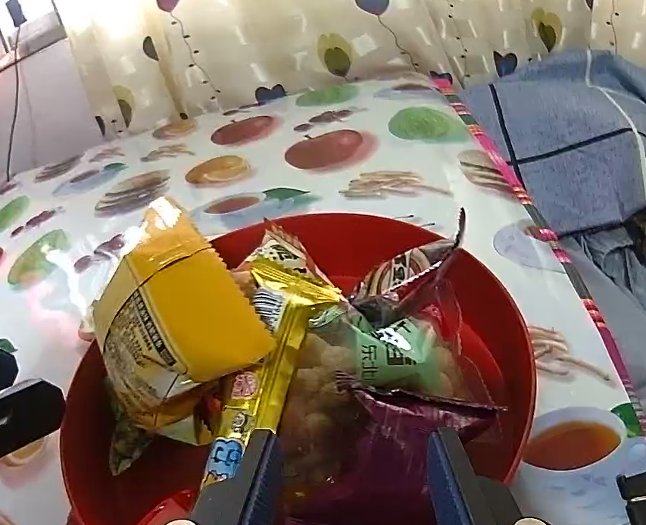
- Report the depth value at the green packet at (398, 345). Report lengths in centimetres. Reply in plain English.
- Around 17.3 cm.
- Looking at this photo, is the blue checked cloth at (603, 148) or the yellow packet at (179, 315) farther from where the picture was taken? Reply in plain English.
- The blue checked cloth is more distant.
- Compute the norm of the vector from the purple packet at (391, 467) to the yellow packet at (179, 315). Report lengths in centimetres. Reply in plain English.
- ~8.7 cm
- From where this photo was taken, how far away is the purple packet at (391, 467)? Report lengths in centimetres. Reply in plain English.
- Close to 13.7 cm.
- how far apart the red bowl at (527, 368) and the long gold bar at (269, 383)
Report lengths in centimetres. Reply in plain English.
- ~10.2 cm
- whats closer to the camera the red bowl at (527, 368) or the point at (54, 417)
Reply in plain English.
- That would be the point at (54, 417).
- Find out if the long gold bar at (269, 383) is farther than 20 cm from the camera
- no
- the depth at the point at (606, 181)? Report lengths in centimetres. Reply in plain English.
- Depth: 48.2 cm.
